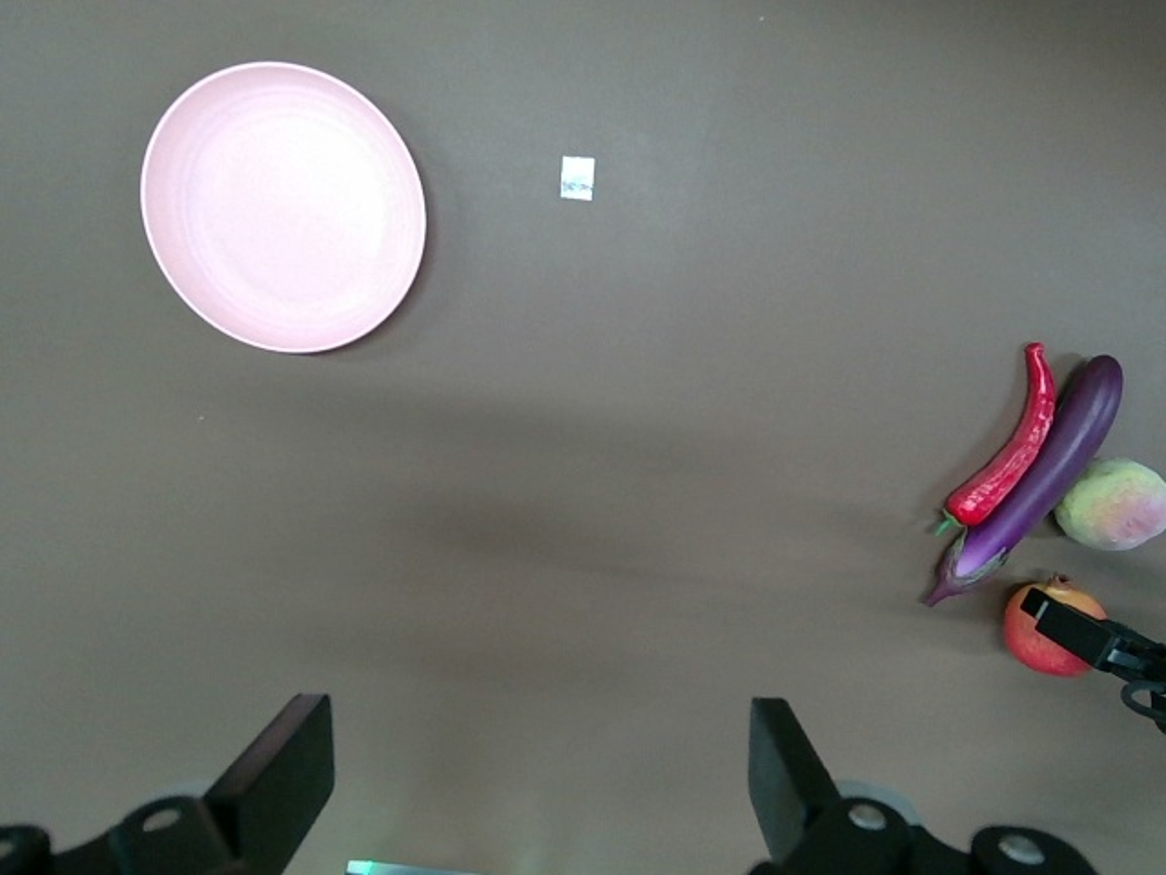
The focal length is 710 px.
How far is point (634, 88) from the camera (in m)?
0.517
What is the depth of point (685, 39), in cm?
51.0
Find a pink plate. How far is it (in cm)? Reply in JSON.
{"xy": [281, 203], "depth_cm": 52.2}
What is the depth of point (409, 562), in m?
0.598
